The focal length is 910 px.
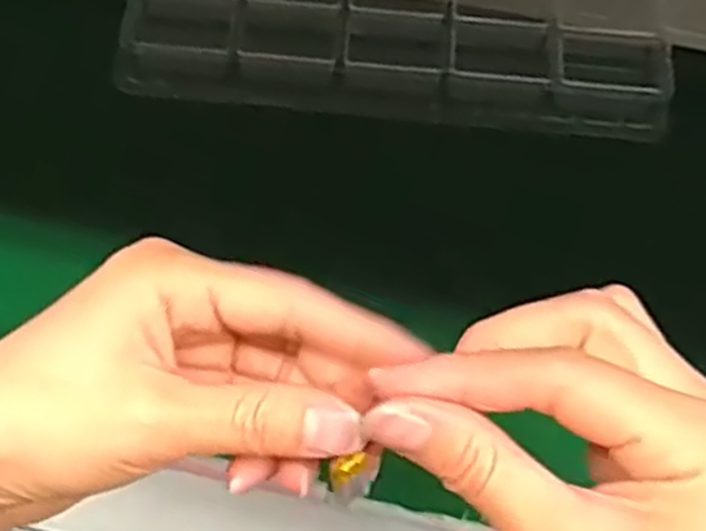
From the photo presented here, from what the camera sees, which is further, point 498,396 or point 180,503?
point 180,503

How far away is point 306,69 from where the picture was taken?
49.9 centimetres

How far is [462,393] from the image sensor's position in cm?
22.2

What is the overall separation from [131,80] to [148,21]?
0.108 feet

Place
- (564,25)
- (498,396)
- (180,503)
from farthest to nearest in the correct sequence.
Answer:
(564,25) > (180,503) > (498,396)

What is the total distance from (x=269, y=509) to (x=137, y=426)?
19.1 cm

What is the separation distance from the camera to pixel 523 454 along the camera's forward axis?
0.225 metres

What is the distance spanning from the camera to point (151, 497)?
1.317 feet

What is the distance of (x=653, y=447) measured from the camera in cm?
21.1

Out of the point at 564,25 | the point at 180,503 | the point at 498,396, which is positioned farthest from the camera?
the point at 564,25

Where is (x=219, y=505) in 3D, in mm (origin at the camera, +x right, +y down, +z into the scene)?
(-61, 108, 402)

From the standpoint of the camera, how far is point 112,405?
22.3cm

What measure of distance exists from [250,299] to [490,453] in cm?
7.4

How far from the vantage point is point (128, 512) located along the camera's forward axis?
1.307ft

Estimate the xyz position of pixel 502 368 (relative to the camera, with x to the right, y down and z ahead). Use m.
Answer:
(0.035, 0.025, 0.222)

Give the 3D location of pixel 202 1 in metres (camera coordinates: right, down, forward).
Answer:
(-0.085, -0.145, 0.501)

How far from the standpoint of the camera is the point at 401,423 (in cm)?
22.1

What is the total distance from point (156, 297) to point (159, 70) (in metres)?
0.287

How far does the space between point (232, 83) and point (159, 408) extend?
316 mm

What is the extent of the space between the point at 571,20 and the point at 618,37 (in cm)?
2.6

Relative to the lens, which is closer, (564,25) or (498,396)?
(498,396)

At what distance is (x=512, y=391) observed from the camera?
0.221 metres
